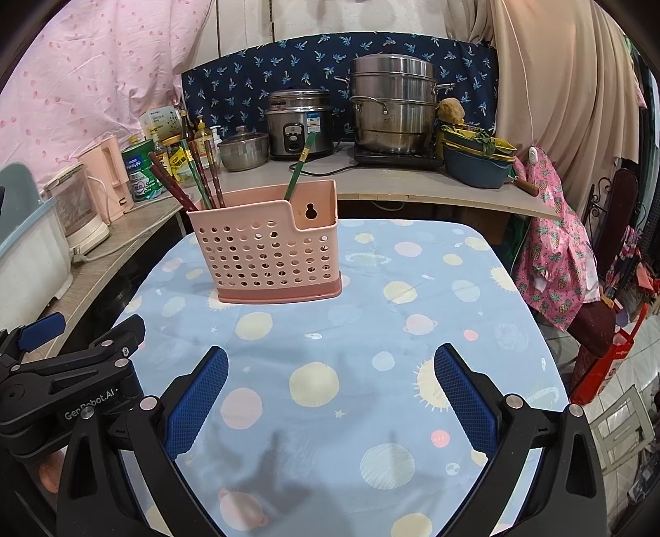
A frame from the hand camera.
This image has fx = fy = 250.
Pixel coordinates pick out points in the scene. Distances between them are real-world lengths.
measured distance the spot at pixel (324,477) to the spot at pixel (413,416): 103 mm
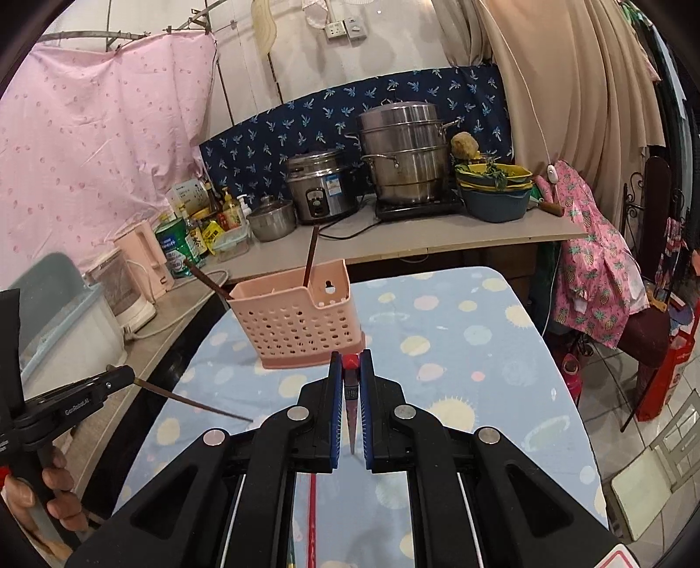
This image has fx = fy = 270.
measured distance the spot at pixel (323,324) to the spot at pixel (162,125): 1152 mm
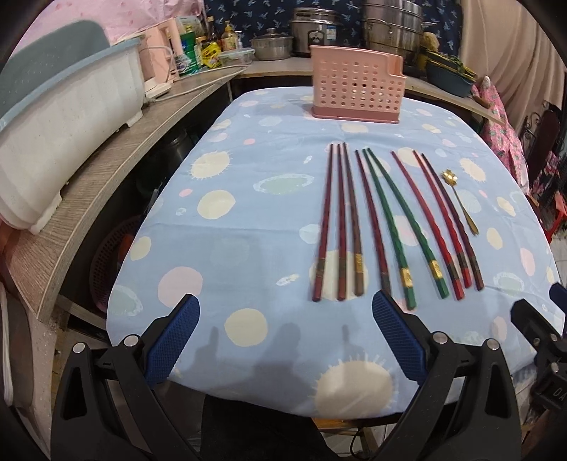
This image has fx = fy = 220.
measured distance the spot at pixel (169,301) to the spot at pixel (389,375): 203 mm
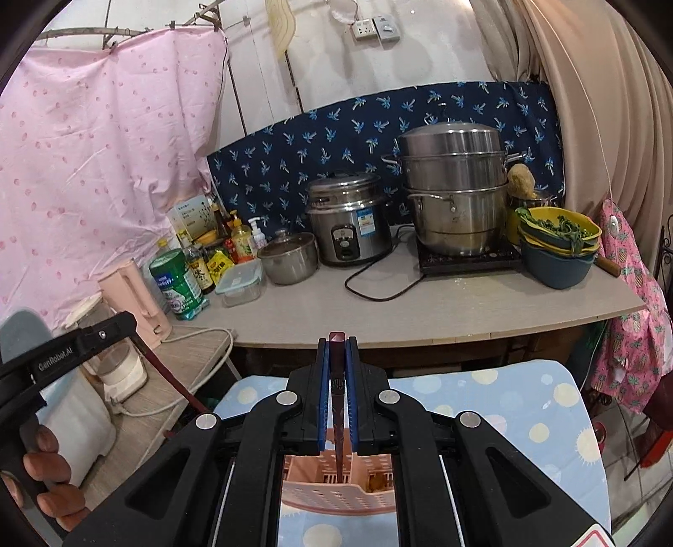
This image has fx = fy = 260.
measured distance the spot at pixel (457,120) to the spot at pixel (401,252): 522 mm
